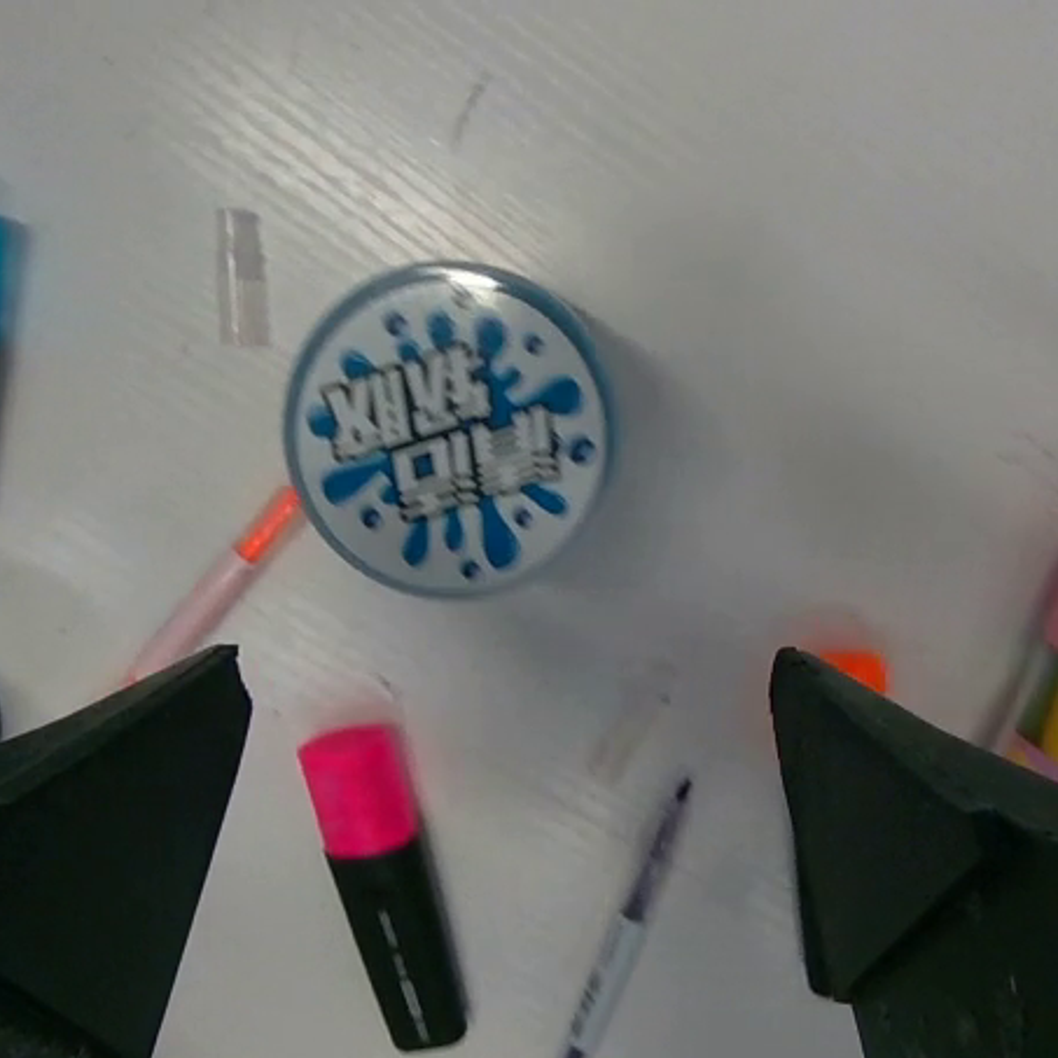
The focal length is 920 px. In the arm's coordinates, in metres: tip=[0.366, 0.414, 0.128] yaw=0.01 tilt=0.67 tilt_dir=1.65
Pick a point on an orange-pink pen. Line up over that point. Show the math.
Orange-pink pen: pixel (223, 585)
Going straight down, the gripper lands at: (542, 549)
Gap right in the image ≈ -0.088 m
Gap up in the image ≈ -0.011 m
Image right, in the arm's axes = (cos(yaw), sin(yaw)) = (cos(0.01), sin(0.01)) = (1.000, 0.010)
Image up, in the arm's axes = (-sin(yaw), cos(yaw)) = (-0.010, 1.000)
Move = gap right × image right + gap up × image up = -0.088 × (1.000, 0.010) + (-0.011) × (-0.010, 1.000) = (-0.088, -0.012) m
Goal = tip + move = (0.366, 0.414) + (-0.088, -0.012) = (0.278, 0.402) m
Length of the move = √((-0.088)² + (-0.012)²) = 0.089 m
Lined up already (within 0.02 m)? 0.089 ≥ 0.02, so no
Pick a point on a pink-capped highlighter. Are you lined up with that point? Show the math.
Pink-capped highlighter: pixel (358, 776)
Going straight down, the gripper lands at: (542, 549)
Gap right in the image ≈ -0.050 m
Gap up in the image ≈ -0.062 m
Image right, in the arm's axes = (cos(yaw), sin(yaw)) = (cos(0.01), sin(0.01)) = (1.000, 0.010)
Image up, in the arm's axes = (-sin(yaw), cos(yaw)) = (-0.010, 1.000)
Move = gap right × image right + gap up × image up = -0.050 × (1.000, 0.010) + (-0.062) × (-0.010, 1.000) = (-0.049, -0.062) m
Goal = tip + move = (0.366, 0.414) + (-0.049, -0.062) = (0.317, 0.352) m
Length of the move = √((-0.049)² + (-0.062)²) = 0.079 m
Lined up (within 0.02 m)? 0.079 ≥ 0.02, so no
